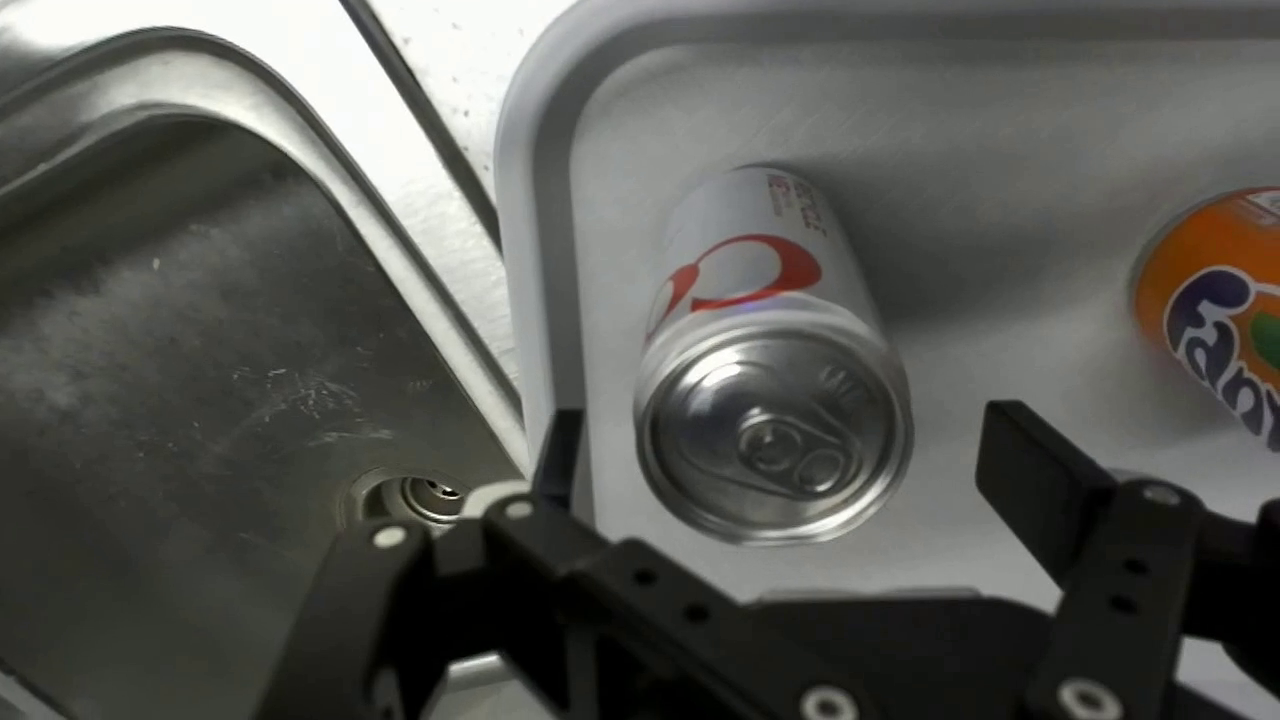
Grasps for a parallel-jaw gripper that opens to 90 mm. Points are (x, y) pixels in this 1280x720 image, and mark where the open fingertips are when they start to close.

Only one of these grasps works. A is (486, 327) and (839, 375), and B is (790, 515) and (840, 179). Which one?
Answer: B

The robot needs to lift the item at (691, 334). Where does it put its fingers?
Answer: [[600, 380], [943, 354]]

